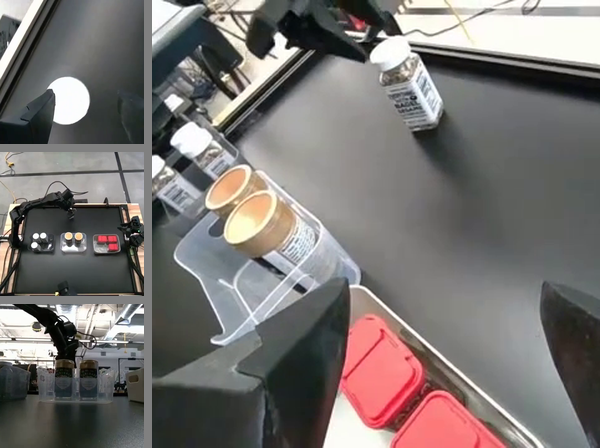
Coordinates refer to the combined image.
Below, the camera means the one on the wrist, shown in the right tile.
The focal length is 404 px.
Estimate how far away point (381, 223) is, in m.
0.452
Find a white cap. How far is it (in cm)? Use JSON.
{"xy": [390, 52], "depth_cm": 43.6}
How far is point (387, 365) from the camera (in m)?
0.244
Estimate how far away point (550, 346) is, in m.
0.099
